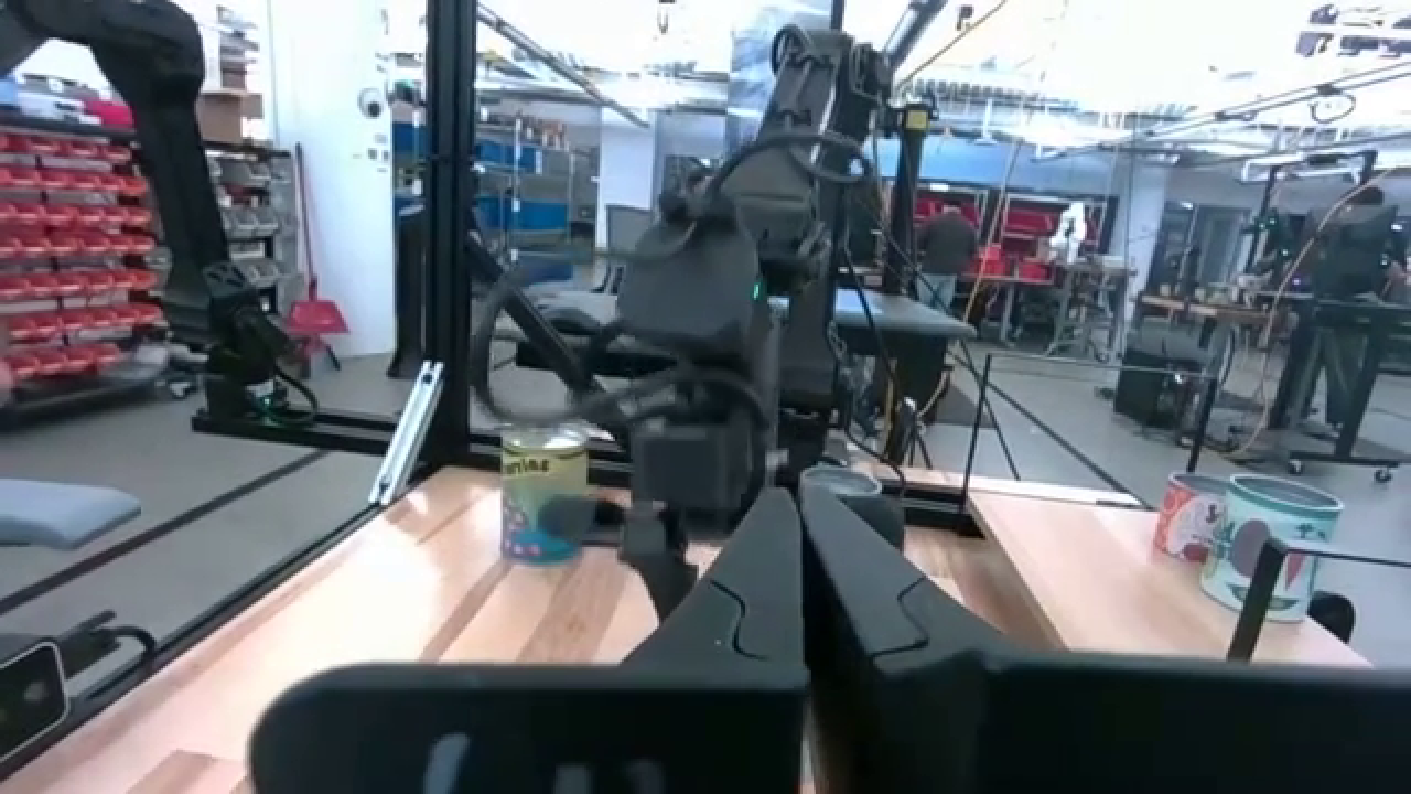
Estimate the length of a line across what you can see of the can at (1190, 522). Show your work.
Real size ≈ 7.0 cm
Edges: (1181, 559), (1202, 475)
Size in pixels = √((1202 − 1181)² + (559 − 475)²) = 87 px
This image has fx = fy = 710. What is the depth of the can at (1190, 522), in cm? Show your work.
Distance from the camera = focal length × real size / size in pixels = 710 × 7.0 / 87 = 57.1 cm
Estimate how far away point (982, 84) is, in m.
4.409
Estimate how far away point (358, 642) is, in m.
0.449
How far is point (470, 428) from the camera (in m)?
0.783
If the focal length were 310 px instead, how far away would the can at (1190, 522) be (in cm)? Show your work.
Distance from the camera = focal length × real size / size in pixels = 310 × 7.0 / 87 = 24.9 cm
